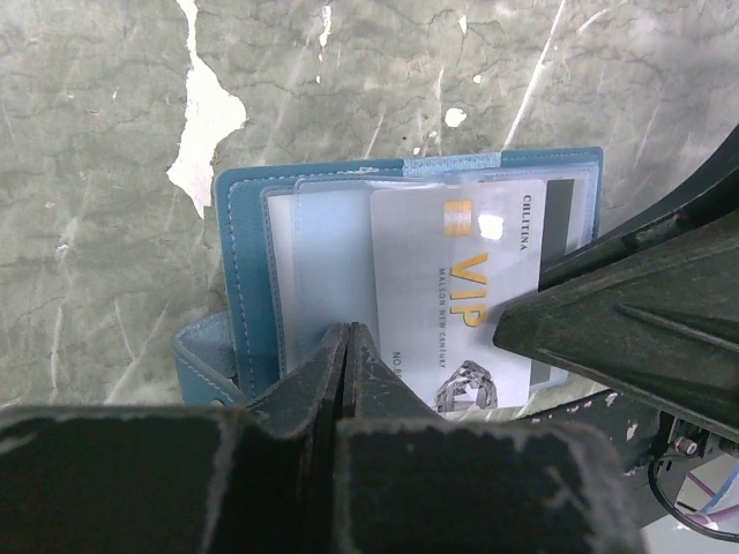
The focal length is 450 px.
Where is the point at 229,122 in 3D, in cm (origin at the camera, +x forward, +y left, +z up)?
(12.2, 3.8, 4.2)

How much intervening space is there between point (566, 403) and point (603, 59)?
0.531ft

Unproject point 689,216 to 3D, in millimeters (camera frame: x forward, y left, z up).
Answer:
(138, -100, 20)

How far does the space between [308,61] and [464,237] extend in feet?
0.234

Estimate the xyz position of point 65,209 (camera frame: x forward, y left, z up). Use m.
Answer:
(0.110, 0.074, 0.017)

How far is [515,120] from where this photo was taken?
166 millimetres

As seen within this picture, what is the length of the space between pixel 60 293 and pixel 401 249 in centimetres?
9.5

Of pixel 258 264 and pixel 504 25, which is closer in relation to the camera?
pixel 258 264

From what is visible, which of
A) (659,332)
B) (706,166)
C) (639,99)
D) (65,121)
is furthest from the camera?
(639,99)

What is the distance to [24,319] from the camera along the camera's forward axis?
112 mm

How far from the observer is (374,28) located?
13.2cm

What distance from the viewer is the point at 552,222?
0.552 ft

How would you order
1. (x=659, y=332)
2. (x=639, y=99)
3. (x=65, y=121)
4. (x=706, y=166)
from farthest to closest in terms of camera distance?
(x=639, y=99)
(x=706, y=166)
(x=659, y=332)
(x=65, y=121)

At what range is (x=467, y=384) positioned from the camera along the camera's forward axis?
0.548ft

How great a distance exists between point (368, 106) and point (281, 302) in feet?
0.215

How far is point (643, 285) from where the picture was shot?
126 millimetres

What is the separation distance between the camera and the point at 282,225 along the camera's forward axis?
0.422ft

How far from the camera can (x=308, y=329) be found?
5.53 inches

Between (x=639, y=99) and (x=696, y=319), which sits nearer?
(x=696, y=319)

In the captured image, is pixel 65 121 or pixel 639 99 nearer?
pixel 65 121

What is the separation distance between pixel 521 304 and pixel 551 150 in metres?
0.069

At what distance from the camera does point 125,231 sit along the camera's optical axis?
0.117 meters

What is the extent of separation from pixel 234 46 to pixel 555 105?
12.1cm
